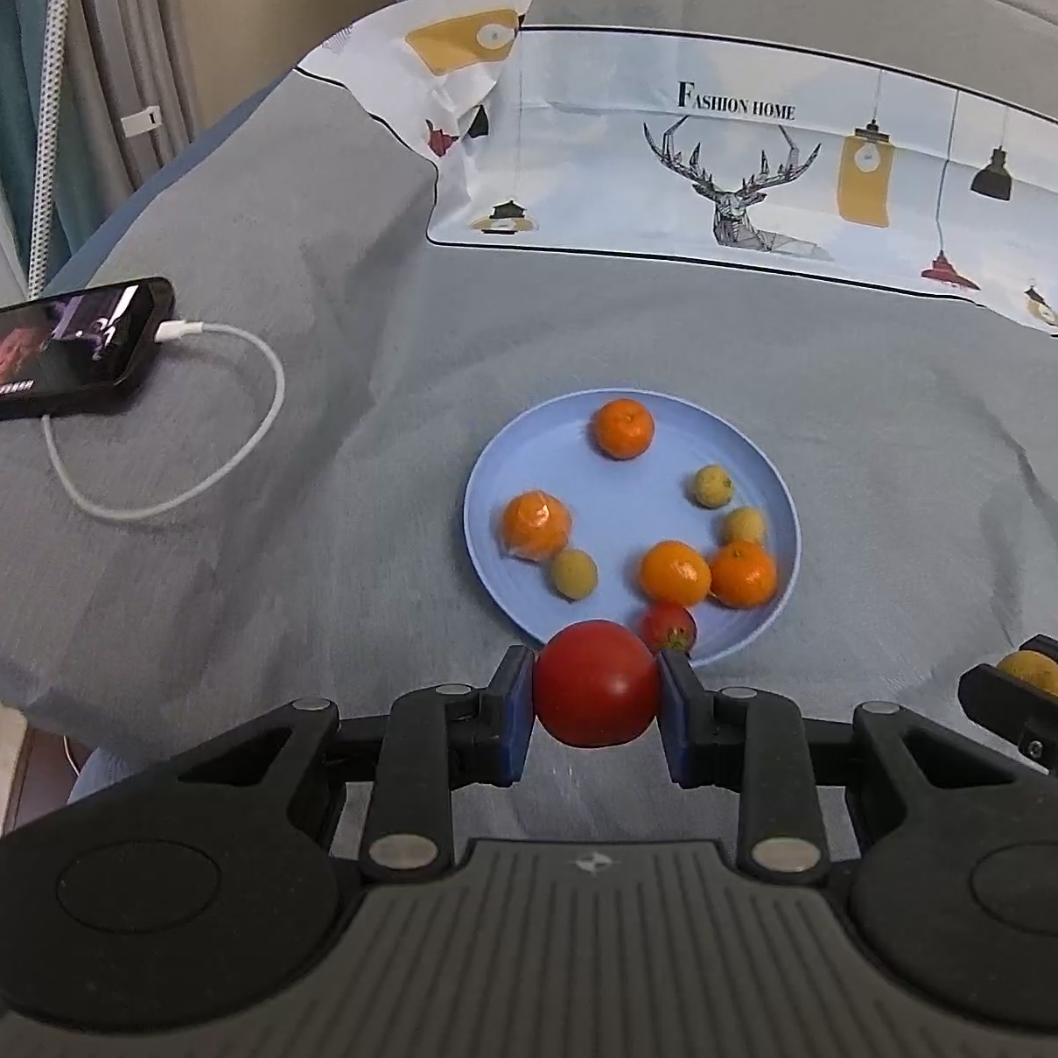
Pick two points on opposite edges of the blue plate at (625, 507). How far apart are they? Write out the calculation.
Physical span ≈ 19.9 cm
Edge pixels: (464, 499), (800, 546)
Span in the image = √((800 - 464)² + (546 - 499)²) = 339 px
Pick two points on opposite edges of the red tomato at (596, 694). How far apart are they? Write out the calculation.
Physical span ≈ 2.8 cm
Edge pixels: (588, 620), (602, 746)
Span in the image = √((602 - 588)² + (746 - 620)²) = 127 px
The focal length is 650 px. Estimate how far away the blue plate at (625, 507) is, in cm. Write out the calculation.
Distance = focal length × physical span / span in the image = 650 × 19.9 / 339 = 38.2 cm
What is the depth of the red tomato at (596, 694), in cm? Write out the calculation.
Distance = focal length × physical span / span in the image = 650 × 2.8 / 127 = 14.3 cm
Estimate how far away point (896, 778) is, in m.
0.073
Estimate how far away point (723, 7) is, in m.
0.507
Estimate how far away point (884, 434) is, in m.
0.468
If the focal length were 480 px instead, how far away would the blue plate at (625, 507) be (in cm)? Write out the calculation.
Distance = focal length × physical span / span in the image = 480 × 19.9 / 339 = 28.2 cm
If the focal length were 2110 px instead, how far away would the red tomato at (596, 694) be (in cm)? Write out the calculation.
Distance = focal length × physical span / span in the image = 2110 × 2.8 / 127 = 46.5 cm
